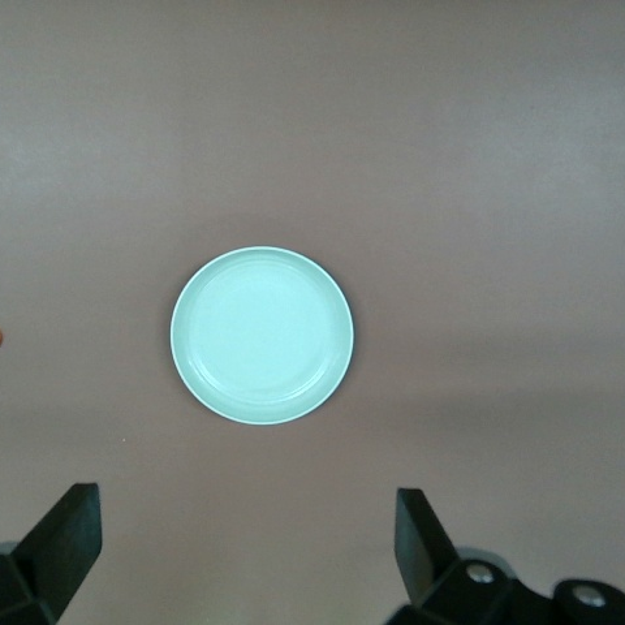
Prompt: How big is the gap between the gripper tips and the green plate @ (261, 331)?
(A) 40.7 cm
(B) 83.6 cm
(C) 19.8 cm
(D) 171.7 cm
Response: A

